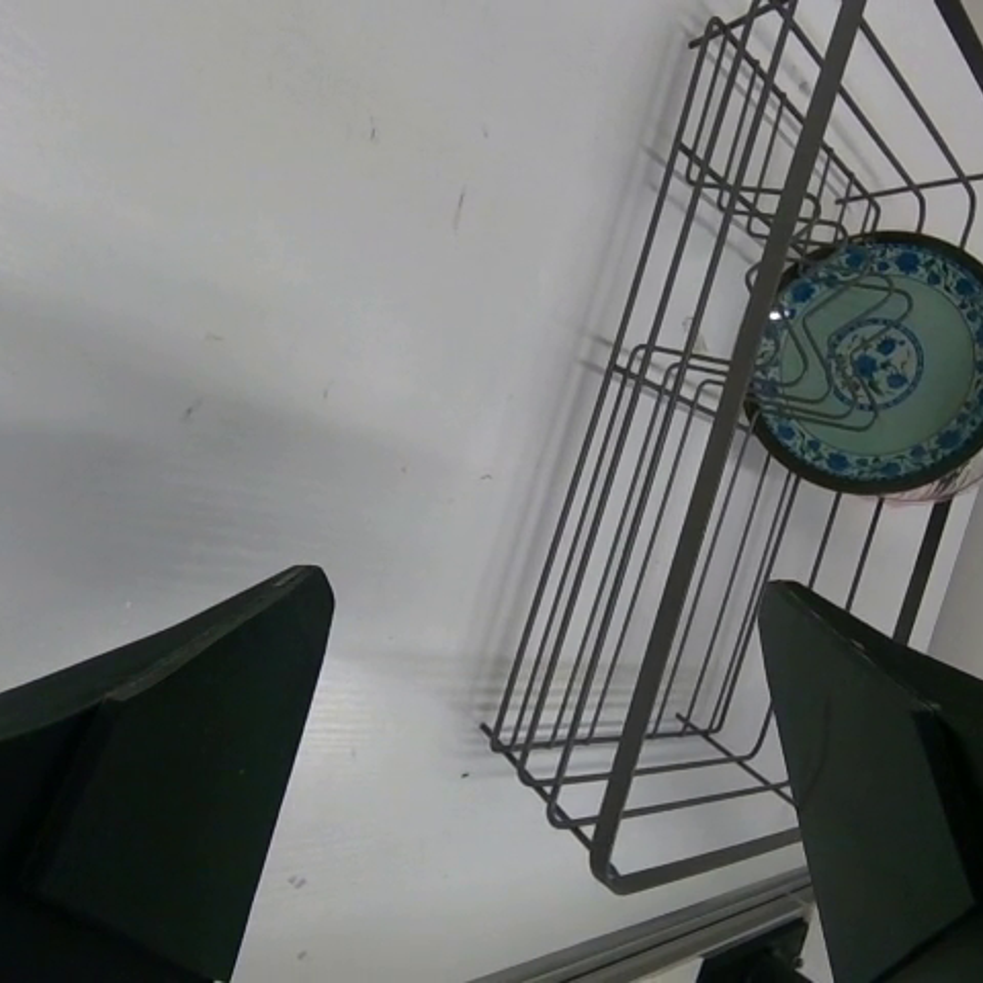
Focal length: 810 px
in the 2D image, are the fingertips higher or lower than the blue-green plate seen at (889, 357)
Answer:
Lower.
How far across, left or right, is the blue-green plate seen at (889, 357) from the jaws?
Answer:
183 millimeters right.
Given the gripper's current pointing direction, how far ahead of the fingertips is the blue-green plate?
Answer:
Approximately 270 millimeters.
